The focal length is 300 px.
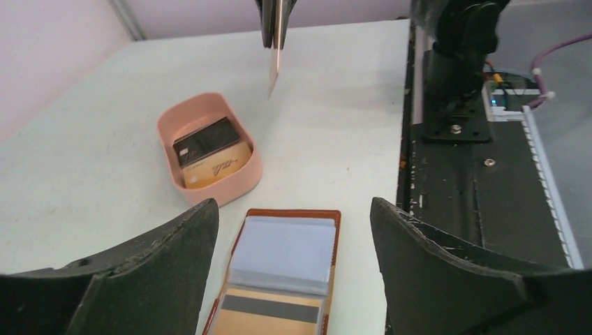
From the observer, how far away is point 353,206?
0.313 m

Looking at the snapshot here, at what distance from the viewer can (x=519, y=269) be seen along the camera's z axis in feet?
0.201

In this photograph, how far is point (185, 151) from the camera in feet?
1.336

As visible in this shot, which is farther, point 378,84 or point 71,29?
point 71,29

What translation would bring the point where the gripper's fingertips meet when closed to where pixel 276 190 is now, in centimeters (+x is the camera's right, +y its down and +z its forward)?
(-2.3, 0.8, 19.9)

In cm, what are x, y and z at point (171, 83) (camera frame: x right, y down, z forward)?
(-24.7, -16.7, 58.4)

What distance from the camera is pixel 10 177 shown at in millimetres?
475

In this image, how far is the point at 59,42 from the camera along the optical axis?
0.645 meters

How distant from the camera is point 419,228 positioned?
10.0cm

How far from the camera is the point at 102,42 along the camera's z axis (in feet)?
2.416

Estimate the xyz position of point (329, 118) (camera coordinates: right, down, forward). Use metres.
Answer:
(0.044, -0.069, 0.416)

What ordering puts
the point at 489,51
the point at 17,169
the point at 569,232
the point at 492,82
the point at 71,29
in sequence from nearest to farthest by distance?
the point at 569,232 → the point at 489,51 → the point at 492,82 → the point at 17,169 → the point at 71,29

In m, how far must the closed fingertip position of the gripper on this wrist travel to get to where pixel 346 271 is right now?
0.148

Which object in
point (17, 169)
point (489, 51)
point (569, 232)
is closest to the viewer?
point (569, 232)

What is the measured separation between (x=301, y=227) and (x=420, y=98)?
24.7 cm

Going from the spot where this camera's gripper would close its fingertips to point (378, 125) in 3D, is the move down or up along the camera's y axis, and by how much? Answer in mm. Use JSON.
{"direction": "up", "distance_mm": 73}

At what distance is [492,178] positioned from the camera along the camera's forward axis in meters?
0.295

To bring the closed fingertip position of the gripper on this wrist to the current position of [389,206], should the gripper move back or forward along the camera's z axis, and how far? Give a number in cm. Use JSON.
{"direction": "back", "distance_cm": 2.3}

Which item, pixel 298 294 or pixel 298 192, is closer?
pixel 298 294

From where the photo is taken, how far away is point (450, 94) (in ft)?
1.202

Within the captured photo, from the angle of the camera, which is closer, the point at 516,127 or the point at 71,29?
the point at 516,127

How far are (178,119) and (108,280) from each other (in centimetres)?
41.2

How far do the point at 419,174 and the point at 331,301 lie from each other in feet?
0.528

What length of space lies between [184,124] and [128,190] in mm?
121

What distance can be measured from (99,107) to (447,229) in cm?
62.6

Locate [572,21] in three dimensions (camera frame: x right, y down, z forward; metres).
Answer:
(0.412, -0.220, 0.448)

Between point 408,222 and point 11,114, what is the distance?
2.500 feet
